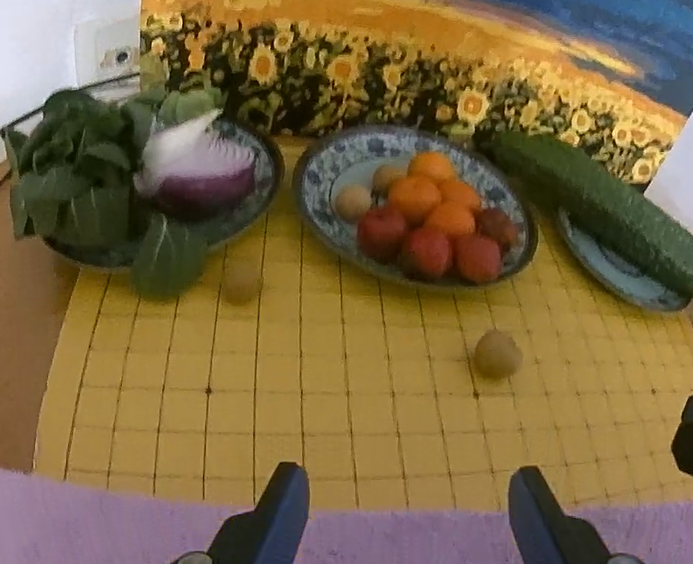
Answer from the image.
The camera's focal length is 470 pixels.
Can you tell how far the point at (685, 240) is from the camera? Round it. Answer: 0.32 m.
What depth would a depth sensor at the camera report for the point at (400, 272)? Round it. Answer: 0.28 m.
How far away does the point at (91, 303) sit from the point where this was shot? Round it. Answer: 0.25 m.
